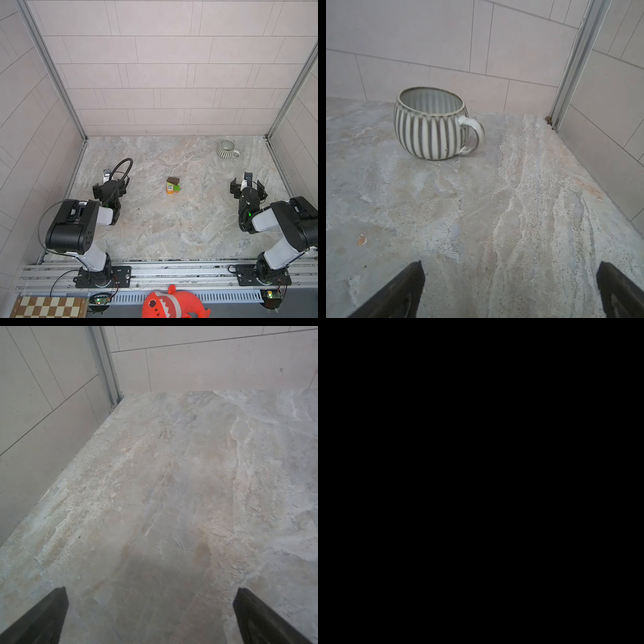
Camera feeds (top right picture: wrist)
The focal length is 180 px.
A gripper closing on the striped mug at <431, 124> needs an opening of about 11.2 cm.
